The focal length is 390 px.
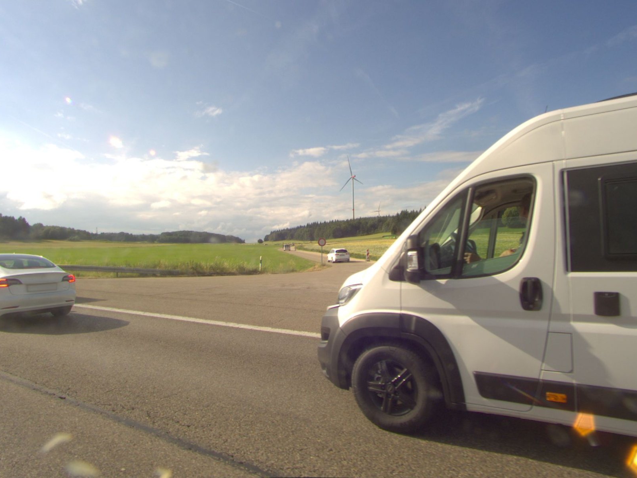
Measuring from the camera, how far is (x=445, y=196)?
3.13m

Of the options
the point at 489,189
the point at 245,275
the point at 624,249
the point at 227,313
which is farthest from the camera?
the point at 245,275

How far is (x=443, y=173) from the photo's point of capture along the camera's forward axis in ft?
9.80

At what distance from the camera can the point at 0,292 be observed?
293 inches

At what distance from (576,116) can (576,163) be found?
0.33 m

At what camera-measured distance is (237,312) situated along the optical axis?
9357 millimetres

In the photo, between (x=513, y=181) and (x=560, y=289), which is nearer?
(x=560, y=289)

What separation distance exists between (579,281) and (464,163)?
42.1 inches

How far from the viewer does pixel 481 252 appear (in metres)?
2.89

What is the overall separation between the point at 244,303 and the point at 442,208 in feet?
28.2

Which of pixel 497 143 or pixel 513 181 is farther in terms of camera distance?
pixel 497 143

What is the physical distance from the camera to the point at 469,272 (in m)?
2.96

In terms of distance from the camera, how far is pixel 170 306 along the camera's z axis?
409 inches

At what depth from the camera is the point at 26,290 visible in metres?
7.73

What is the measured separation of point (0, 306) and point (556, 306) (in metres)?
9.17

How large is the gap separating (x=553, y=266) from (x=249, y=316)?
7.05 m

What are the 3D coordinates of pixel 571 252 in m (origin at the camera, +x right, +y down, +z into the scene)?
(1.66, 0.09, 2.62)

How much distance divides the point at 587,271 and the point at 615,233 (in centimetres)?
28

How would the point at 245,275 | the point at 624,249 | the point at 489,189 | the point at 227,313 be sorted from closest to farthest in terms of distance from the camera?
the point at 624,249, the point at 489,189, the point at 227,313, the point at 245,275

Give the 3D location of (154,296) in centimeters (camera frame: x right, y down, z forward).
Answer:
(-532, 180, 1244)

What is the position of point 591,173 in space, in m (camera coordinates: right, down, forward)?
(1.77, -0.41, 2.62)

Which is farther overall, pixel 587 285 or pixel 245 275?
pixel 245 275

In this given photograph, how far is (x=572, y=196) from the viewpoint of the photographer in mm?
2660
